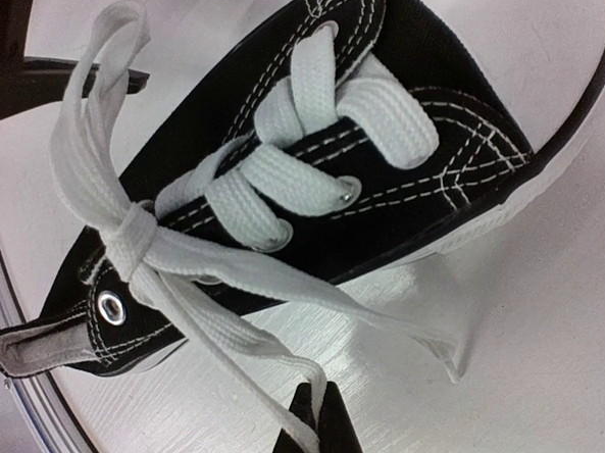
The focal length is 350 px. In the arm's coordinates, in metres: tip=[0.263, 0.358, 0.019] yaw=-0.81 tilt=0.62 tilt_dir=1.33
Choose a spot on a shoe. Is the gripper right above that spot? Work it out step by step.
Shoe: at (398, 111)
Going straight down, the gripper lands at: (348, 366)
Gap right in the image ≈ 0.026 m
Gap up in the image ≈ 0.068 m
Image right, in the arm's axes = (cos(yaw), sin(yaw)) = (cos(-0.81), sin(-0.81)) = (0.689, -0.724)
Image up, in the arm's axes = (-sin(yaw), cos(yaw)) = (0.724, 0.689)
Move = gap right × image right + gap up × image up = 0.026 × (0.689, -0.724) + 0.068 × (0.724, 0.689) = (0.067, 0.028) m
Target = tip + move = (0.263, 0.358) + (0.067, 0.028) = (0.330, 0.386) m
Distance to move = √(0.067² + 0.028²) = 0.073 m
Lined up (within 0.02 m)? 0.073 ≥ 0.02, so no
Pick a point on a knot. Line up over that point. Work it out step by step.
Knot: at (128, 244)
Going straight down, the gripper lands at: (348, 366)
Gap right in the image ≈ -0.024 m
Gap up in the image ≈ 0.045 m
Image right, in the arm's axes = (cos(yaw), sin(yaw)) = (cos(-0.81), sin(-0.81)) = (0.689, -0.724)
Image up, in the arm's axes = (-sin(yaw), cos(yaw)) = (0.724, 0.689)
Move = gap right × image right + gap up × image up = -0.024 × (0.689, -0.724) + 0.045 × (0.724, 0.689) = (0.016, 0.048) m
Target = tip + move = (0.263, 0.358) + (0.016, 0.048) = (0.279, 0.406) m
Distance to move = √(0.016² + 0.048²) = 0.051 m
Lined up already (within 0.02 m)? 0.051 ≥ 0.02, so no
